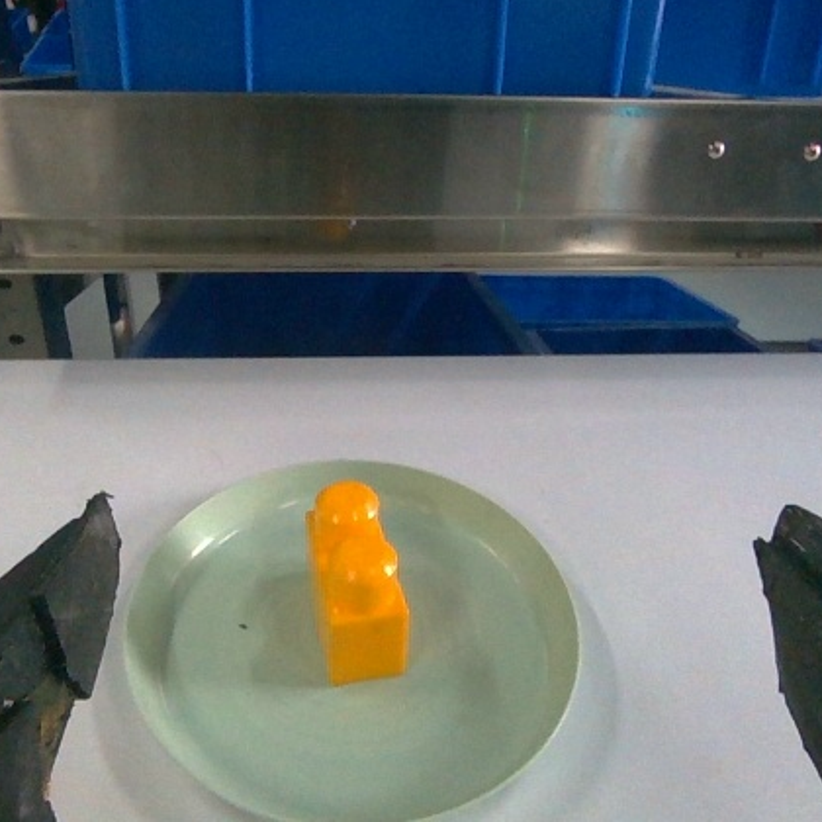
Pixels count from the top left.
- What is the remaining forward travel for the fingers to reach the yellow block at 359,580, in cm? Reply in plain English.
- Around 13.0 centimetres to go.
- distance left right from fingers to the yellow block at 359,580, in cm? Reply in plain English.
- About 1.0 centimetres left, I think.
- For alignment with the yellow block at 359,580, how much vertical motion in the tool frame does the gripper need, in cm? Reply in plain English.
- Shift 13.9 centimetres down to line up.
